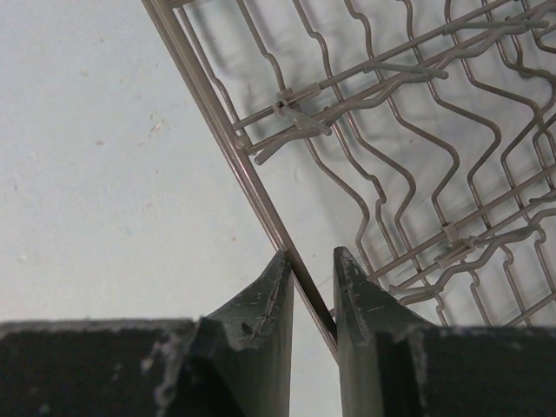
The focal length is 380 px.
Which lies at the greater depth: the surface at (179, 228) or the surface at (532, 314)? The surface at (532, 314)
I'd like the distance from the camera to the surface at (331, 69). 21.8 centimeters
Please determine how far apart the surface at (28, 95) and the surface at (549, 35) are. 31.9 centimeters
distance from camera to the surface at (28, 95)? 20.2 centimeters
nearer the camera? the surface at (535, 301) or the surface at (11, 263) The surface at (11, 263)
From the camera, how far is the surface at (549, 35)? 23.6 centimeters
